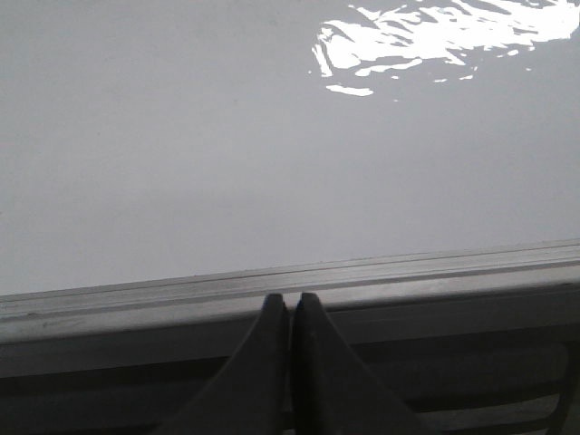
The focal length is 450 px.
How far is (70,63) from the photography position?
0.222 meters

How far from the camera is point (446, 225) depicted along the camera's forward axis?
8.01 inches

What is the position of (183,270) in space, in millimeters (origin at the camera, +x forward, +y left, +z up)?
(205, 49, -33)

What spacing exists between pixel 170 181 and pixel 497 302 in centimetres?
15.4

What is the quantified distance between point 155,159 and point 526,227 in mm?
174

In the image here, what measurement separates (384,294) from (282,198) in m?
0.064

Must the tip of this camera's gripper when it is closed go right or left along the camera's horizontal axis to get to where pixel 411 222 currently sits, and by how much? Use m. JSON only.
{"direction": "right", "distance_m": 0.056}

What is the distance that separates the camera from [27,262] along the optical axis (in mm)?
210

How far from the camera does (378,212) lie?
0.206 metres

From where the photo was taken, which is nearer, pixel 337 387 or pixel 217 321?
pixel 337 387

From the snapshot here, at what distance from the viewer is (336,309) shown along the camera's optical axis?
0.598ft

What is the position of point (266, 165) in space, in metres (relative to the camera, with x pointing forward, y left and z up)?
(0.212, 0.011, 0.016)

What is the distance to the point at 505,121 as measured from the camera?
20.9 cm

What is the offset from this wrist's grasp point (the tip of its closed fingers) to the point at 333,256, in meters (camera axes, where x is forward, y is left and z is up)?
(0.086, -0.020, 0.007)

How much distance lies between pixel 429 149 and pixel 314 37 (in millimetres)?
77

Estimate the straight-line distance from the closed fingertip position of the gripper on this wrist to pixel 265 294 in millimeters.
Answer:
70

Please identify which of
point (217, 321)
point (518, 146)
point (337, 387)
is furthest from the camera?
point (518, 146)

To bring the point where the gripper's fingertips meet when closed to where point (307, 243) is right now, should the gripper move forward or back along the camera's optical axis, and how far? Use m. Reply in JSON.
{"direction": "forward", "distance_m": 0.089}

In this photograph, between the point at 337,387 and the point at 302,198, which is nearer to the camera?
the point at 337,387

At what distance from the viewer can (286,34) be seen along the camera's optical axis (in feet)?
0.722

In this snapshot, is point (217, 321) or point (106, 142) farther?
point (106, 142)

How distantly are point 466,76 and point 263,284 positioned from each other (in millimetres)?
136

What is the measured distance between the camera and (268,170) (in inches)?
8.33

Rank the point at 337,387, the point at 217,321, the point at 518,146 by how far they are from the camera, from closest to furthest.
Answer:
the point at 337,387 < the point at 217,321 < the point at 518,146

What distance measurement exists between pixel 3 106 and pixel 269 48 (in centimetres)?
13.3

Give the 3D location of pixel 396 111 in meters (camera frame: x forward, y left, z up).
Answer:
(0.213, -0.050, 0.042)

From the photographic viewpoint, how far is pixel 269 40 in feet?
0.722
